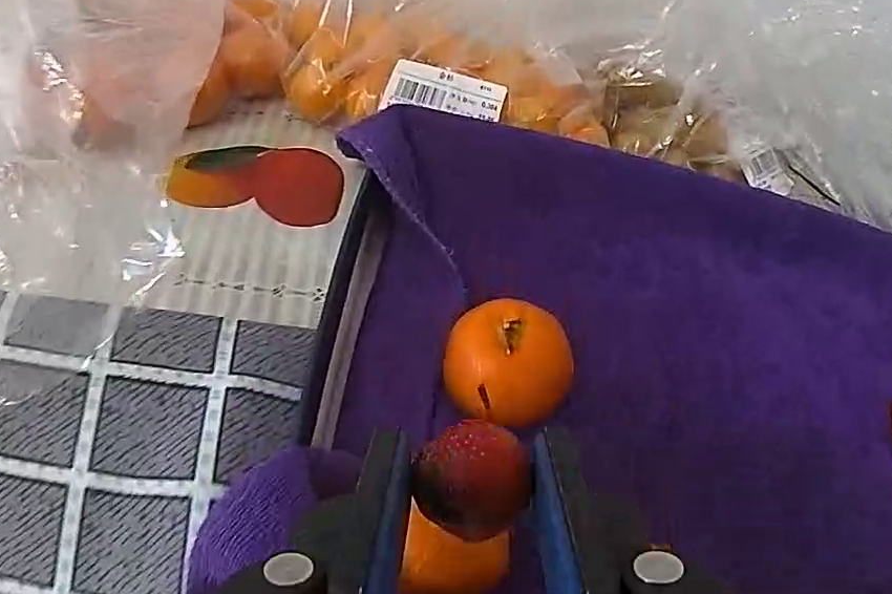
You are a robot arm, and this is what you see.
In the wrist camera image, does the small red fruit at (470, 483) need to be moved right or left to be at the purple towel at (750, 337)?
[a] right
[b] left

a

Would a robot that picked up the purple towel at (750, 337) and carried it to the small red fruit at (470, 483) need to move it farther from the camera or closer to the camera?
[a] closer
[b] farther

a

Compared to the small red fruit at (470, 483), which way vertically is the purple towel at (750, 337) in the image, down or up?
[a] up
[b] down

a

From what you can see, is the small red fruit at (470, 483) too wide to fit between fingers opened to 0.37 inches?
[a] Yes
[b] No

a

